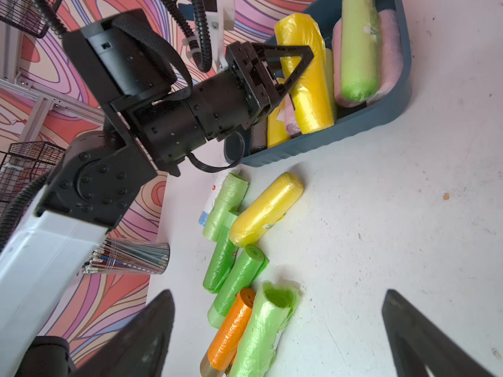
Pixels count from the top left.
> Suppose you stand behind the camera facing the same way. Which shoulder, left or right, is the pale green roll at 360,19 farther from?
left
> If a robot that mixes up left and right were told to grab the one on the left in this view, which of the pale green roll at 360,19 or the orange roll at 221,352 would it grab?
the pale green roll
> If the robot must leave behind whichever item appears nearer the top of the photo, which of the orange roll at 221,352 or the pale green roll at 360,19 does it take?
the orange roll
